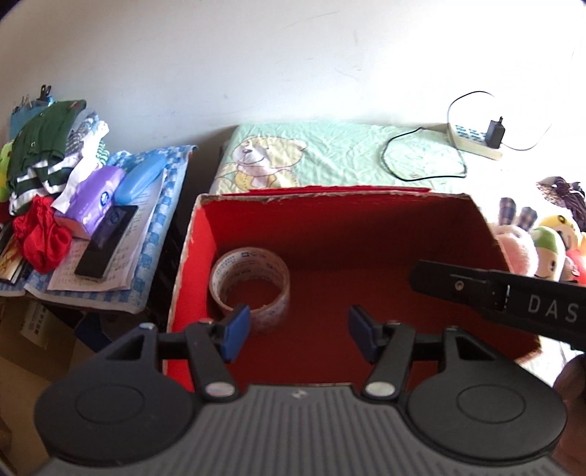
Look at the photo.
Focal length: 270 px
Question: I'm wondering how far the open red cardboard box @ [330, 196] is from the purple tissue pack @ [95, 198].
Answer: About 42.5 cm

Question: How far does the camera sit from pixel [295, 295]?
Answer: About 32.3 cm

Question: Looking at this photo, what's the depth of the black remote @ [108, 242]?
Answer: About 38.4 cm

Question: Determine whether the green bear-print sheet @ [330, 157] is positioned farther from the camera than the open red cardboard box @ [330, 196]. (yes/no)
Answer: Yes

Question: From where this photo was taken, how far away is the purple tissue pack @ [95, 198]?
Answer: About 38.7 cm

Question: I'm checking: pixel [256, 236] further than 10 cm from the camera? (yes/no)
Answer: Yes

